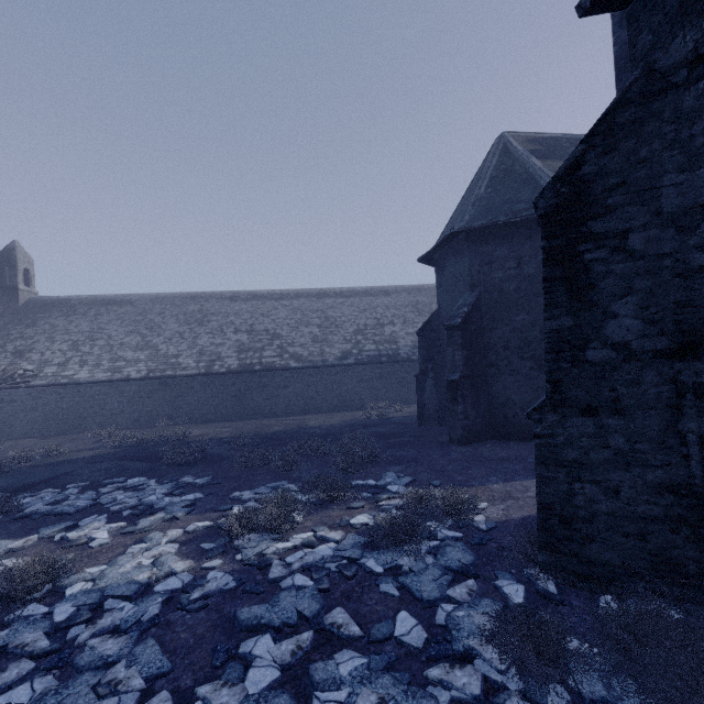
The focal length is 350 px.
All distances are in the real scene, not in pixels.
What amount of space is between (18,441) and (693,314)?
85.2 feet

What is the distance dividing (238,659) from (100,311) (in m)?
27.3

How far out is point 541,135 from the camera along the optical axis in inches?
565

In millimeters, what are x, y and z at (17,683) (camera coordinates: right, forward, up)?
(-3353, 3523, -3320)

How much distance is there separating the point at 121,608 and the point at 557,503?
5.77 m

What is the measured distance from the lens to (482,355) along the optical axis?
12164 mm

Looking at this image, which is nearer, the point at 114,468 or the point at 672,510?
the point at 672,510

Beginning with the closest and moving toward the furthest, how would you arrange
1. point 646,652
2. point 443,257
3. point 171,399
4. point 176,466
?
point 646,652 → point 176,466 → point 443,257 → point 171,399

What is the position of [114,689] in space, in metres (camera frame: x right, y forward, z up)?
(-2.27, 3.38, -3.23)

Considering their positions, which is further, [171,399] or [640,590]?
[171,399]

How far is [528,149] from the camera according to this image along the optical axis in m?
13.1

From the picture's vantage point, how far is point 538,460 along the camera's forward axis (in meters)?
4.64

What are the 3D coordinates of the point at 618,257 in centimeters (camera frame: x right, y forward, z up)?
(318, 419, 112)

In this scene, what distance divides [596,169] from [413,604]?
18.9ft

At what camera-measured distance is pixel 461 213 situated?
44.8 ft

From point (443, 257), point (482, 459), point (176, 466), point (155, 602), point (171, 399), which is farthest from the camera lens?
point (171, 399)

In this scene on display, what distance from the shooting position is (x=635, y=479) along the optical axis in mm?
4160

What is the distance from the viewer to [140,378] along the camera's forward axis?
66.6 ft

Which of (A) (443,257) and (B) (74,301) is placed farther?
(B) (74,301)

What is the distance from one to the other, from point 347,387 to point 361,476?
1321 centimetres

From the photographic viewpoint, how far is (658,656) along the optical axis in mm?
3301

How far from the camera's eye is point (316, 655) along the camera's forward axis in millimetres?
3699

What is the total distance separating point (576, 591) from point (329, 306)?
24246mm
